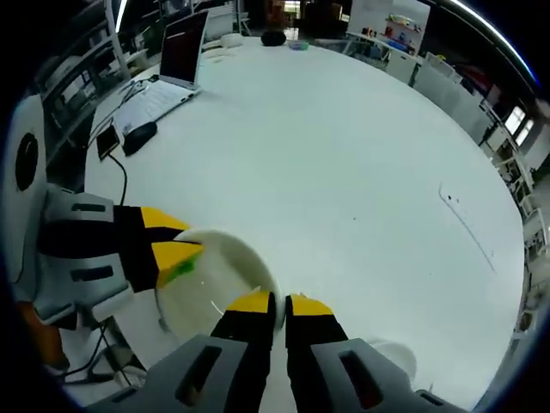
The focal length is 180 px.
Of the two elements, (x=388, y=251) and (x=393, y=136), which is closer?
(x=388, y=251)

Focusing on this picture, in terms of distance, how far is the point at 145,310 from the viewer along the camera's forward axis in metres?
0.169

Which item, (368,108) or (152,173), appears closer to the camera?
(152,173)

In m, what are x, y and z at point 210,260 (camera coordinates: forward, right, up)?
(0.125, -0.051, -0.039)

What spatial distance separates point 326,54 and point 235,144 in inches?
29.65

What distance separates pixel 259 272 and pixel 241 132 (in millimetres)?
275

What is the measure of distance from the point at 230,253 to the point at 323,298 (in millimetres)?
132

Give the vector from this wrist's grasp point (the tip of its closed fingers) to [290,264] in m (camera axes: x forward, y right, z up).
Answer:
(0.081, 0.002, -0.012)

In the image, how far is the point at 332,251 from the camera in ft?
0.707

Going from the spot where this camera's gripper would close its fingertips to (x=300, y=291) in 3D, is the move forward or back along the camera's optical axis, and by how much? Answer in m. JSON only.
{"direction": "forward", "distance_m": 0.066}

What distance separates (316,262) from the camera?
209 mm

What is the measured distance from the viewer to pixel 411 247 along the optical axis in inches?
8.46

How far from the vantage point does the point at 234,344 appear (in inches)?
2.11

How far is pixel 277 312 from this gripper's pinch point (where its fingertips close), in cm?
3.6

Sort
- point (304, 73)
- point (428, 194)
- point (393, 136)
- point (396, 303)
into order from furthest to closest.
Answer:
point (304, 73) → point (393, 136) → point (428, 194) → point (396, 303)

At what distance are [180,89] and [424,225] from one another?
0.673 metres

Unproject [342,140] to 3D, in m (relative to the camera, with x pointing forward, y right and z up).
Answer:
(0.307, 0.117, 0.124)

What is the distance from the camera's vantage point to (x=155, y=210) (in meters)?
0.111

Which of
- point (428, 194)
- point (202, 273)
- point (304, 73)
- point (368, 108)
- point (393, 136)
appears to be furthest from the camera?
point (304, 73)

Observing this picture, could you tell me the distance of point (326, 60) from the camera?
0.553 m

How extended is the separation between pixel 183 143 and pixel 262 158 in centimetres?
16.9

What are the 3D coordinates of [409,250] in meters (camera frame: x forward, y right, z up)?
(0.212, 0.192, -0.064)

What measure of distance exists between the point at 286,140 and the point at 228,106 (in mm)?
183

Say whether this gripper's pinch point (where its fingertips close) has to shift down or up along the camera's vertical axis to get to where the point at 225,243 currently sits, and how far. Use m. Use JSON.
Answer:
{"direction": "up", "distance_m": 0.031}

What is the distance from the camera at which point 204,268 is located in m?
0.124

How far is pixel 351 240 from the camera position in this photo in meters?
0.222

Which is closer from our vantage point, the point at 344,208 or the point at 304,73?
the point at 344,208
